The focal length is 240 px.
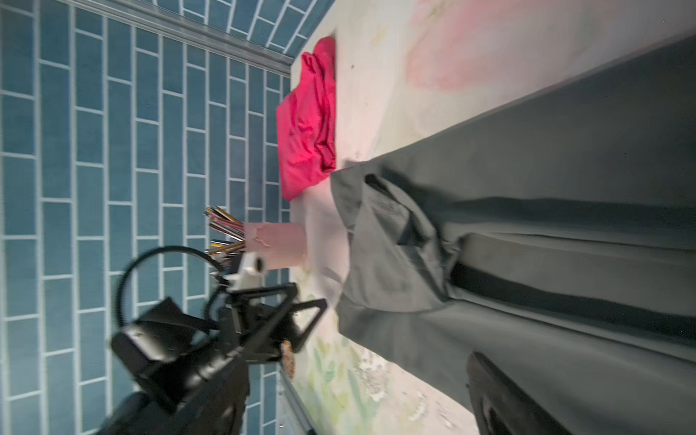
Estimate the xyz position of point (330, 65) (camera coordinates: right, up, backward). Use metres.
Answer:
(-0.037, 0.238, -0.386)

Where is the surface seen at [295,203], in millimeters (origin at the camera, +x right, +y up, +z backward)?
(-129, 47, -549)

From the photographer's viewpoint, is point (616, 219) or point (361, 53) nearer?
point (616, 219)

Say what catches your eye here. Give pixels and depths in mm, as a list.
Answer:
- hot pink t-shirt [308,124]: 422 mm

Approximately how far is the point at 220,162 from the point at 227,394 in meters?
0.572

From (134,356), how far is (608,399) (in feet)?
1.310

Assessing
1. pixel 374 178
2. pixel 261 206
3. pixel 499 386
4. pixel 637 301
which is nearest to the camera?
pixel 499 386

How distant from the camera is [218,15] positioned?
491mm

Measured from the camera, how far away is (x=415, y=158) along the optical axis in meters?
0.258

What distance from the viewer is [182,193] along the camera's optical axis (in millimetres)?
519

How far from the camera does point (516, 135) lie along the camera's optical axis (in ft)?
0.576

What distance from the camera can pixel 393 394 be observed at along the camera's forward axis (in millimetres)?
285

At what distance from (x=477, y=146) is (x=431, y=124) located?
0.057 metres

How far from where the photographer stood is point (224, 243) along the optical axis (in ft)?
1.607

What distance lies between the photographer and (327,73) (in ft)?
1.269

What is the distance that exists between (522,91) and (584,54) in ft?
0.109

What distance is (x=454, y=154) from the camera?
0.218 m

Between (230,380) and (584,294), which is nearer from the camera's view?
(230,380)
